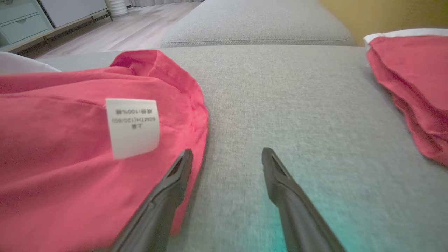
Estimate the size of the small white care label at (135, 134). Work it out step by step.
Actual span: about 3.2 cm
Edges: (130, 99), (138, 154)
Span in pixels = sqrt((138 - 130)^2 + (154 - 99)^2) = 56 px
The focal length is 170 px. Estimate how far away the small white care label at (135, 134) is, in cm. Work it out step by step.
Distance = focal length * actual span / span in pixels = 170 * 3.2 / 56 = 9.7 cm
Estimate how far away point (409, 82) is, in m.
0.138
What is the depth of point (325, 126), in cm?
13.6
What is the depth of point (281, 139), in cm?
13.0
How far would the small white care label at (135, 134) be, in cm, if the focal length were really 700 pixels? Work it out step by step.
Distance = focal length * actual span / span in pixels = 700 * 3.2 / 56 = 40.0 cm
